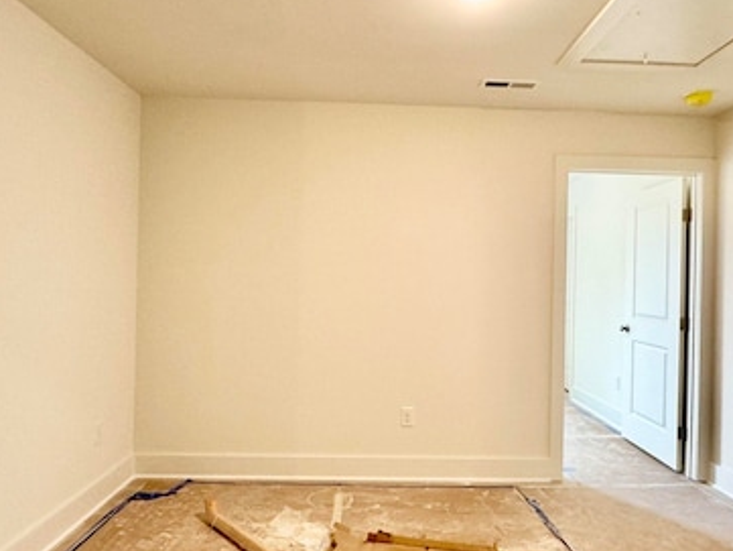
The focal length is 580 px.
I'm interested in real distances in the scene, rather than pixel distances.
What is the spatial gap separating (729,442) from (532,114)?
231 centimetres

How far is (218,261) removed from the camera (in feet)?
11.8

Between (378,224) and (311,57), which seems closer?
(311,57)

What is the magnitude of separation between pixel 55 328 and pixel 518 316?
251 cm

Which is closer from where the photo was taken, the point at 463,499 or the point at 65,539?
the point at 65,539

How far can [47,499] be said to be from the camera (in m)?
2.55

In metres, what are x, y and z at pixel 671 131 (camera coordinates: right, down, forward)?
(1.91, -0.88, 3.63)

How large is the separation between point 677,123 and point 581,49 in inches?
52.0

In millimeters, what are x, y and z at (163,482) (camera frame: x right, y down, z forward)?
(-1208, 1250, 3384)

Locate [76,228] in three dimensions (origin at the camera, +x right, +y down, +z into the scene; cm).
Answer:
(-138, -20, 287)

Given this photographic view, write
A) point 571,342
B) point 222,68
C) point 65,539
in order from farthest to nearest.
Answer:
point 571,342 > point 222,68 > point 65,539

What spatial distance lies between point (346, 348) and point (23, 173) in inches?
73.3

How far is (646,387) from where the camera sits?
4.11m

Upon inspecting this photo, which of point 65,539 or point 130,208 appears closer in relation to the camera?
point 65,539

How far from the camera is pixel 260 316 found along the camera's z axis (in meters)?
3.56

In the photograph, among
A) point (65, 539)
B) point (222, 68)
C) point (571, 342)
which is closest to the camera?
point (65, 539)

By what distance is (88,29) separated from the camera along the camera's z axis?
8.97 feet

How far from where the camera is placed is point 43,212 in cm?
260

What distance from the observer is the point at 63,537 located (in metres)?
2.63

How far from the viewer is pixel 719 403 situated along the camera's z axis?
11.1 feet

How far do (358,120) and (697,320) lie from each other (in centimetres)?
246

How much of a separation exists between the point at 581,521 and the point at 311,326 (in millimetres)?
1890

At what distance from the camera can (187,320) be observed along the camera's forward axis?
3.56 metres
